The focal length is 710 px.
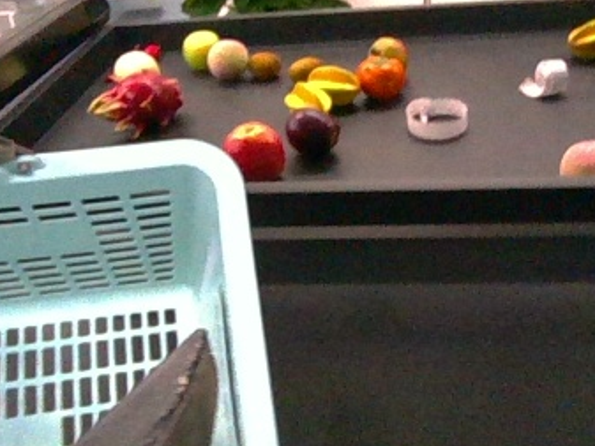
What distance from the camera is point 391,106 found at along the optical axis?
119.0 cm

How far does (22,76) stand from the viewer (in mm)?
1286

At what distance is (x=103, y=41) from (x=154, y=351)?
1.059 meters

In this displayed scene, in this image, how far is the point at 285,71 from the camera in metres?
1.366

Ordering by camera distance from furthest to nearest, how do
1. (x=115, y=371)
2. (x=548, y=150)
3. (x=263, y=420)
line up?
(x=548, y=150) > (x=115, y=371) > (x=263, y=420)

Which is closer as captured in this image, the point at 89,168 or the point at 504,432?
the point at 89,168

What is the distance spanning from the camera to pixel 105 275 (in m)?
0.553

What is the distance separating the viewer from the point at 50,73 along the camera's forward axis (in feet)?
4.425

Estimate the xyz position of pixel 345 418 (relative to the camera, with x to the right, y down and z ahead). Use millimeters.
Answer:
(46, 184, 669)

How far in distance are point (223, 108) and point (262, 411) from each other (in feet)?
3.122

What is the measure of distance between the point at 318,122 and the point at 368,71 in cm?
20.1

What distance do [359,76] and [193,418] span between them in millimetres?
1170

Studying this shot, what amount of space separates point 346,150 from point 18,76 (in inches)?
24.59

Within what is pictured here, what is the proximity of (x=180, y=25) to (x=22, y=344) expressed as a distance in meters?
1.077

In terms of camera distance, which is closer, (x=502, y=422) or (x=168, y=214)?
(x=168, y=214)

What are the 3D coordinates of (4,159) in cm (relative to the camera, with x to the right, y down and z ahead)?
(-17.3, -3.8, 42.6)

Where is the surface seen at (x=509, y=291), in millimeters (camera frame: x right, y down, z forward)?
(237, 77, 775)

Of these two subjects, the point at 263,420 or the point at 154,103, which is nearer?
the point at 263,420

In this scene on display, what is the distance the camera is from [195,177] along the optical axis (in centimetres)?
45.4

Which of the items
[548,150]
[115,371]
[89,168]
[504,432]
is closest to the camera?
[89,168]

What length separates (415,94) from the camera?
121.6 cm

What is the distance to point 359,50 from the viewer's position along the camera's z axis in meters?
1.410

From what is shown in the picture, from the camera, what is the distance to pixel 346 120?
1.167 m
